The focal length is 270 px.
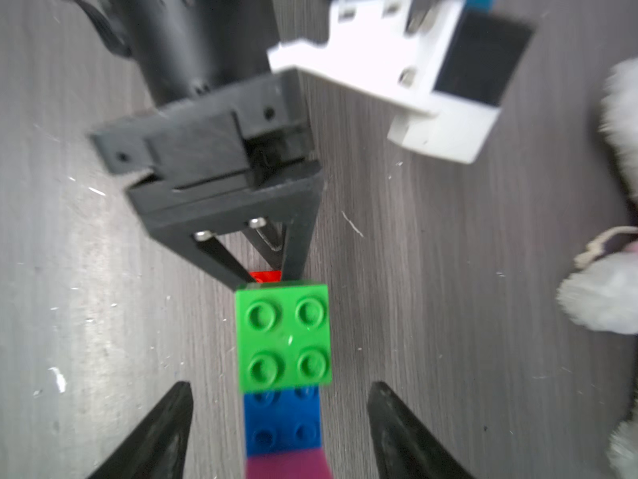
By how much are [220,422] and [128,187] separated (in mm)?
155

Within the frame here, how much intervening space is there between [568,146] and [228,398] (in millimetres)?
317

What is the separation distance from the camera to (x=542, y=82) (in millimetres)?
238

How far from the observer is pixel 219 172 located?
0.08 metres

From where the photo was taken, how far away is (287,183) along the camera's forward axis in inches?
3.57

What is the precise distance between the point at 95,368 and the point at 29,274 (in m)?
0.07

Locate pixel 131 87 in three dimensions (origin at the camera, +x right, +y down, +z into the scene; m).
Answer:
(-0.125, -0.095, 0.166)

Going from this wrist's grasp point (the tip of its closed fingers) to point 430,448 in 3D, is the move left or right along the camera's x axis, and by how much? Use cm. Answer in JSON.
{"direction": "right", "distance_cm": 3.7}

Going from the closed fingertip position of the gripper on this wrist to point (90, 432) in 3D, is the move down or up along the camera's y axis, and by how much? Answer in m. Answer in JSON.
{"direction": "down", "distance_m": 0.063}

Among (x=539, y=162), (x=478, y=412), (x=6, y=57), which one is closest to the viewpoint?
(x=6, y=57)

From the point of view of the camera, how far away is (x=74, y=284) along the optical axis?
6.06 inches

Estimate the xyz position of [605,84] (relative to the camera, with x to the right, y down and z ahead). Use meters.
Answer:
(0.235, -0.120, 0.252)

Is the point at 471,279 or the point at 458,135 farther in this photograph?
the point at 471,279

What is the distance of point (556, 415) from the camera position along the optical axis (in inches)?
9.04

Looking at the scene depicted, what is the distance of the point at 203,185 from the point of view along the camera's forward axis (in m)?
0.09

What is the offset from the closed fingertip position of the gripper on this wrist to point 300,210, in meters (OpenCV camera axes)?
(0.003, -0.061, 0.005)

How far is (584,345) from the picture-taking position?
238 millimetres

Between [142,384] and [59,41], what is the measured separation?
0.704 ft

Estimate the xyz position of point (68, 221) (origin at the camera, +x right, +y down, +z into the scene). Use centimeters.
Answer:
(-16.0, -1.1, 15.4)

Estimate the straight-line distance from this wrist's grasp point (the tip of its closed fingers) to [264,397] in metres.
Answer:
0.01

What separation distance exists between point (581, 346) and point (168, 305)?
316 millimetres

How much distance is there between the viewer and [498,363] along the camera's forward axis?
0.22 meters

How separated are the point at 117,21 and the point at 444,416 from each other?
0.28 metres

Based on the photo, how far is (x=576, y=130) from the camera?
9.60 inches

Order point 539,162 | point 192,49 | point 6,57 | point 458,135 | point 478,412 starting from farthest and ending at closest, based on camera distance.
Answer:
point 539,162, point 478,412, point 6,57, point 458,135, point 192,49

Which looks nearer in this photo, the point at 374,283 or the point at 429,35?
the point at 429,35

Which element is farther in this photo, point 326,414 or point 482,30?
point 326,414
